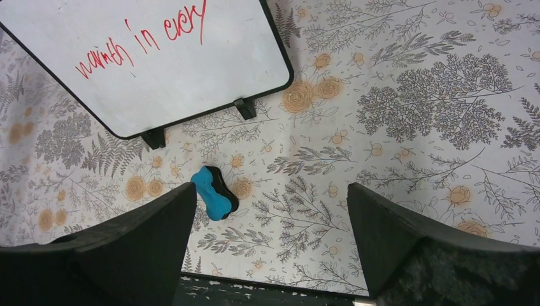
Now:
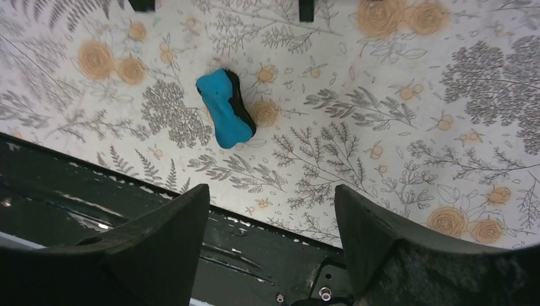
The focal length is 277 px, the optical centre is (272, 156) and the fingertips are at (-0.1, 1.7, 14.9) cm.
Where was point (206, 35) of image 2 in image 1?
[195, 149]
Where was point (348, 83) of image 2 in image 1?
[292, 147]
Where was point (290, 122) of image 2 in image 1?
[261, 189]
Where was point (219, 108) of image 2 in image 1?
[206, 192]
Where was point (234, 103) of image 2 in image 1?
[216, 185]
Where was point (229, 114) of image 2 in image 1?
[213, 194]
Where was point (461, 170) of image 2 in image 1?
[411, 183]
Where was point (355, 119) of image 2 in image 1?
[307, 171]
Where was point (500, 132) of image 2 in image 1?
[426, 142]
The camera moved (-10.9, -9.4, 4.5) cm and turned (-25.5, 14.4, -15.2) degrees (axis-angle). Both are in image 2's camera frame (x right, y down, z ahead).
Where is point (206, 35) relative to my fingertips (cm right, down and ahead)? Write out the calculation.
Same point in image 1: (195, 149)
Lens distortion: small
Corrected for the turn = (195, 149) rotated by (25.5, -14.4, 15.2) degrees = (119, -32)
Shift in x = 119 - 206 = -87 px
Pixels from centre = 119 - 272 = -153 px
Depth = (focal length · move right - pixels from centre · move ahead) / shift = (277 · (-10.9) - (-153) · 4.5) / (-87) = (-3019.3 - (-688.5)) / (-87) = -2330.8 / (-87) = 26.8 cm
Right of the camera = (x - centre x) · depth / focal length = (206 - 272) · 26.8 / 277 = -6.4 cm
Down from the camera = (y - centre y) · depth / focal length = (35 - 156) · 26.8 / 277 = -11.7 cm
From the fingertips = (right, down, depth) - fingertips = (-6.4, -11.7, 26.8) - (-0.1, 1.7, 14.9) = (-6.3, -13.4, 11.9) cm
Would the fingertips close on that exact spot? no
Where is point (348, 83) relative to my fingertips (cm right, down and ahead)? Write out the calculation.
Same point in image 1: (292, 147)
Lens distortion: small
Corrected for the turn = (292, 147) rotated by (25.5, -14.4, 15.2) degrees = (240, 9)
Shift in x = 240 - 348 = -108 px
Pixels from centre = 240 - 272 = -32 px
Depth = (focal length · move right - pixels from centre · move ahead) / shift = (277 · (-10.9) - (-32) · 4.5) / (-108) = (-3019.3 - (-144)) / (-108) = -2875.3 / (-108) = 26.6 cm
Right of the camera = (x - centre x) · depth / focal length = (348 - 272) · 26.6 / 277 = 7.3 cm
Down from the camera = (y - centre y) · depth / focal length = (83 - 156) · 26.6 / 277 = -7.0 cm
From the fingertips = (right, down, depth) - fingertips = (7.3, -7.0, 26.6) - (-0.1, 1.7, 14.9) = (7.4, -8.7, 11.7) cm
Would the fingertips close on that exact spot? no
